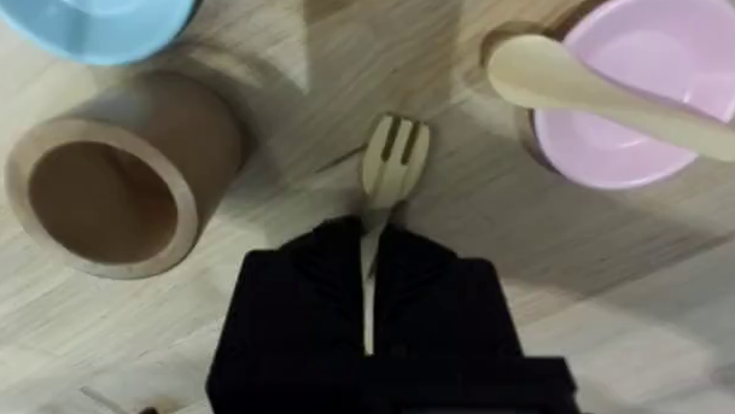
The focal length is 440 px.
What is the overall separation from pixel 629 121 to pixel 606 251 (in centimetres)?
7.5

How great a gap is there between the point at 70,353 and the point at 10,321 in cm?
3.3

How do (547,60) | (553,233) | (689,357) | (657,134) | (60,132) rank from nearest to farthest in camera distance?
1. (60,132)
2. (547,60)
3. (657,134)
4. (553,233)
5. (689,357)

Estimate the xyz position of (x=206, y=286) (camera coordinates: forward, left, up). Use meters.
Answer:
(0.220, 0.080, -0.040)

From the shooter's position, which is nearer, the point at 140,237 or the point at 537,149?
the point at 140,237

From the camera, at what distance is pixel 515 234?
8.26 inches

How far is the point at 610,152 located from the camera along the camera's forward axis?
0.596 ft

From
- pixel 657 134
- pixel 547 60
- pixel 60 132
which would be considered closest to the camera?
pixel 60 132

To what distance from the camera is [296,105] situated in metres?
0.175

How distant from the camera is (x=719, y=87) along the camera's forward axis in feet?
0.547

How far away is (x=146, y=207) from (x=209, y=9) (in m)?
0.081

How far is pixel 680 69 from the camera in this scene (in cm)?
16.7

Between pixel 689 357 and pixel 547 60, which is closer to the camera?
pixel 547 60

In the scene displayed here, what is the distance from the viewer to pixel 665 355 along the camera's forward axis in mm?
255

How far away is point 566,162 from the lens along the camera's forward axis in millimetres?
180

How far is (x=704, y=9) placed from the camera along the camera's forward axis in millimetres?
153

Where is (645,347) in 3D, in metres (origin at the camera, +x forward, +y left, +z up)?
(0.251, -0.157, -0.079)

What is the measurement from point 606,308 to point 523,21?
6.24 inches

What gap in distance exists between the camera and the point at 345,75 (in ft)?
0.557

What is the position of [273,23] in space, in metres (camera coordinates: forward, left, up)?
(0.160, 0.034, 0.067)

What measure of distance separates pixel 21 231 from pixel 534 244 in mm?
238

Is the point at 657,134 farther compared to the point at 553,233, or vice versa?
the point at 553,233

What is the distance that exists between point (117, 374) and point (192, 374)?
0.042 metres
